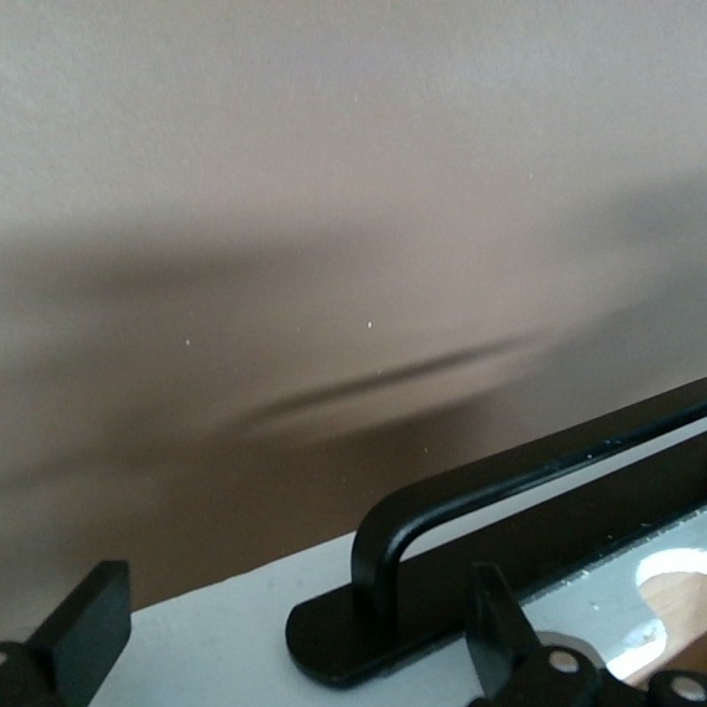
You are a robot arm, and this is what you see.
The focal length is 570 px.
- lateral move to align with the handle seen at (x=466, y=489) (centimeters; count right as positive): 4.7
